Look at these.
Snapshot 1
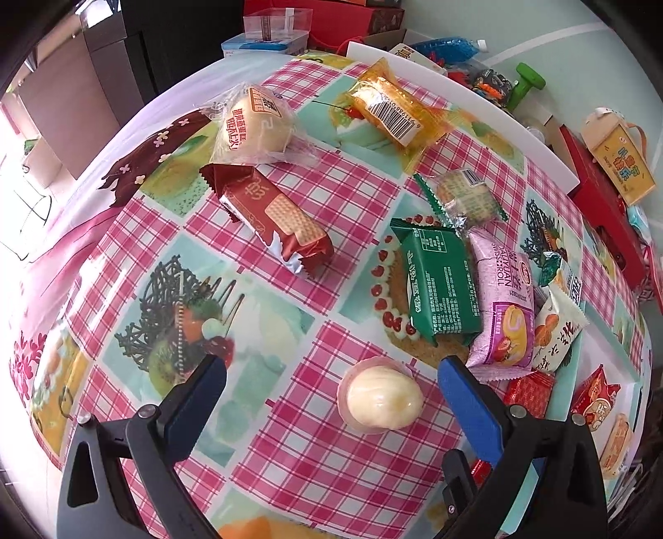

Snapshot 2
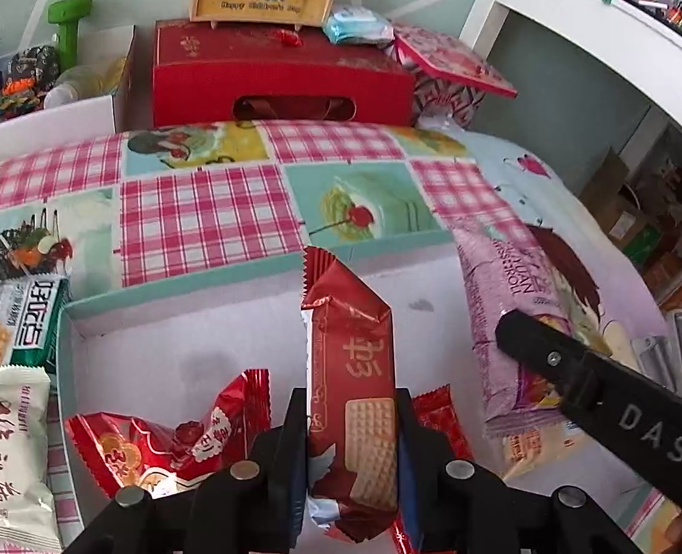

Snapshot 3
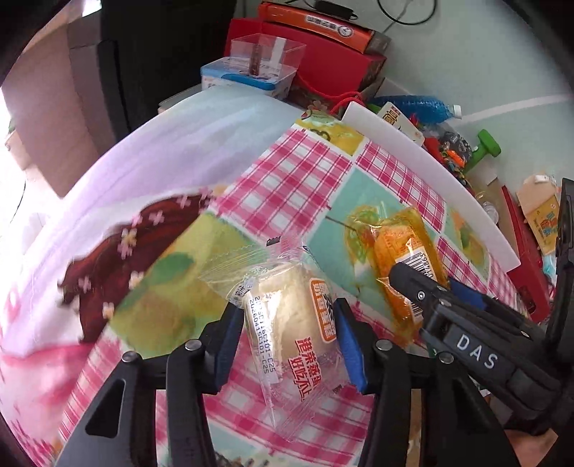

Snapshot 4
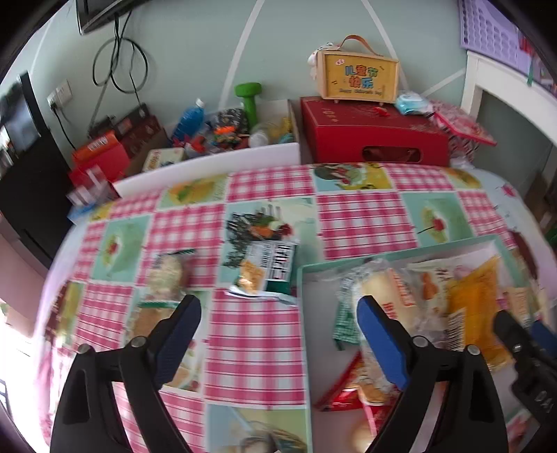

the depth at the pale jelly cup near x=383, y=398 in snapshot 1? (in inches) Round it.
4
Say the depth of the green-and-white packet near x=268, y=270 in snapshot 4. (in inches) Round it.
8
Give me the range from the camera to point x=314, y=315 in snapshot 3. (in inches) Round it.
4
